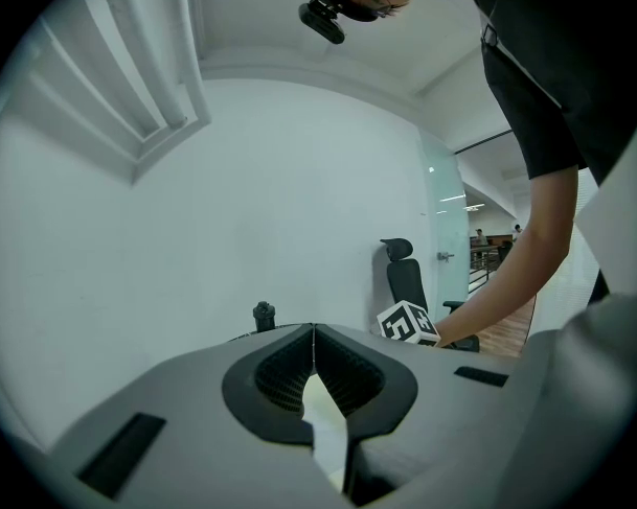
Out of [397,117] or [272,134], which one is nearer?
[272,134]

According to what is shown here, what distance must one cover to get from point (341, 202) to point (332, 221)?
0.162 m

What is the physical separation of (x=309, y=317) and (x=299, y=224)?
0.618 m

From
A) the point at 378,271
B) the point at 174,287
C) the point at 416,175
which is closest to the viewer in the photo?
the point at 174,287

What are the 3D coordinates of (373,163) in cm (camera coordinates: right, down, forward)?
(47.1, -76.5, 118.9)

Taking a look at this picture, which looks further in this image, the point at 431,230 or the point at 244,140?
the point at 431,230

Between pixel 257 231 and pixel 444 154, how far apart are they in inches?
97.76

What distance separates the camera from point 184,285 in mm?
763

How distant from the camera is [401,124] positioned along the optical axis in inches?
52.72

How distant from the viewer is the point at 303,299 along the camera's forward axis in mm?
1002

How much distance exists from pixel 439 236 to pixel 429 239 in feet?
0.697

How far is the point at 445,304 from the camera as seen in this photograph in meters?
1.140

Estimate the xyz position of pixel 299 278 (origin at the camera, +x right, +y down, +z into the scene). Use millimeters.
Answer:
(-119, 154, 993)

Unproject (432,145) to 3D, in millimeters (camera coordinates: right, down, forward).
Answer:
(1446, -1361, 1516)

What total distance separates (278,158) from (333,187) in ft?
1.392

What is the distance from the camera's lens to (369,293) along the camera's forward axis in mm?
1170

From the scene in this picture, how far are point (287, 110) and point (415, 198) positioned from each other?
4.481 feet

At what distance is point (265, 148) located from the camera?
2.980 ft

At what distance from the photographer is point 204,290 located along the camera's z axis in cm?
80.4

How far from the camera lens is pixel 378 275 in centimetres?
119.4

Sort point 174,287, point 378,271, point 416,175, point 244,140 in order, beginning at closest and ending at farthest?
point 174,287
point 244,140
point 378,271
point 416,175

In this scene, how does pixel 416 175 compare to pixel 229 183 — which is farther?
pixel 416 175

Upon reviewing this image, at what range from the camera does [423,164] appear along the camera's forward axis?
1417 millimetres
